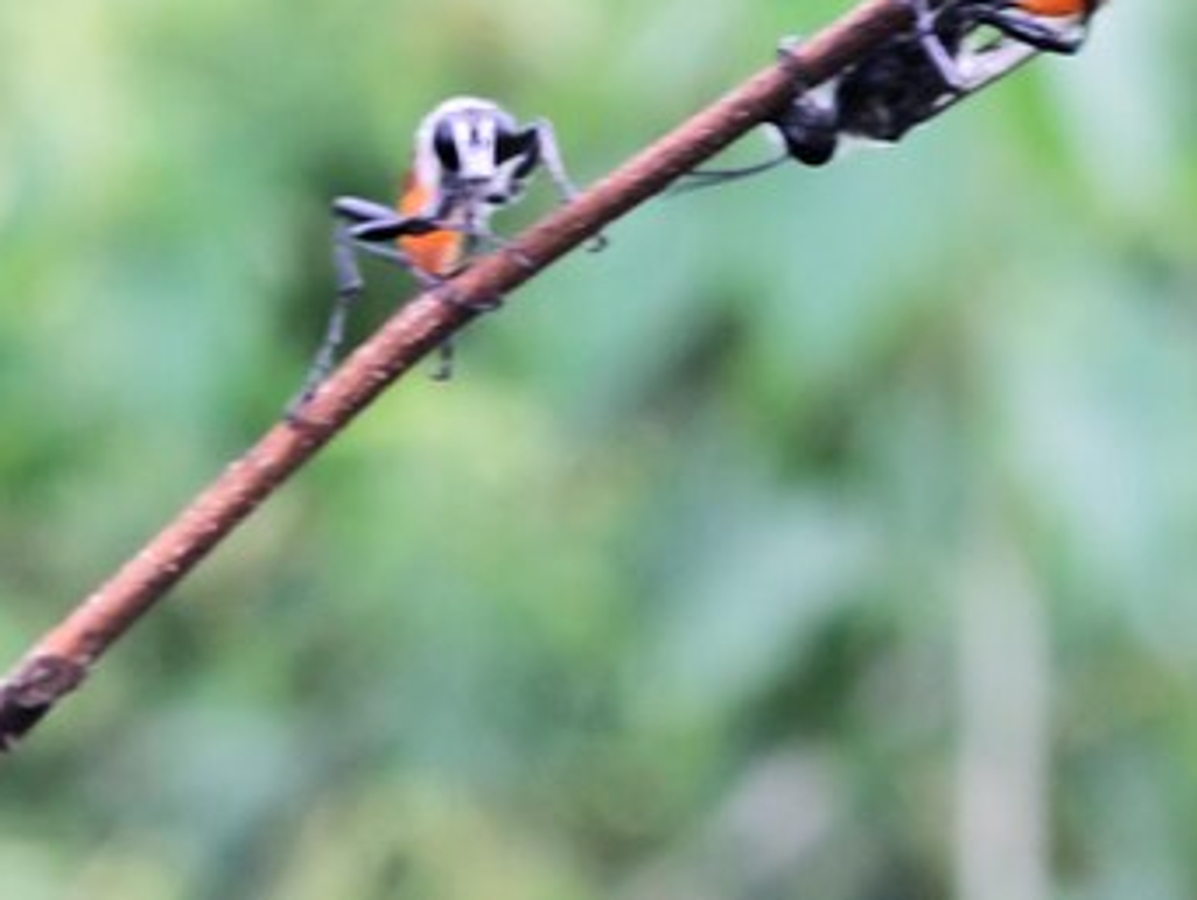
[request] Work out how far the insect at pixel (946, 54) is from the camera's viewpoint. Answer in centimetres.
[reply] Approximately 14.0 cm
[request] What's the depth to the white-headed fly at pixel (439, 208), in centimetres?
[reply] Approximately 15.9 cm
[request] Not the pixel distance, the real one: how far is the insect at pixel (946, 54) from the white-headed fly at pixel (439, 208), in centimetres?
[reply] Approximately 2.6 cm
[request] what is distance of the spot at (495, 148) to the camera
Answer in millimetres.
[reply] Approximately 160 mm
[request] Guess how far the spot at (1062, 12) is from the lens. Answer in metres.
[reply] Approximately 0.141 m
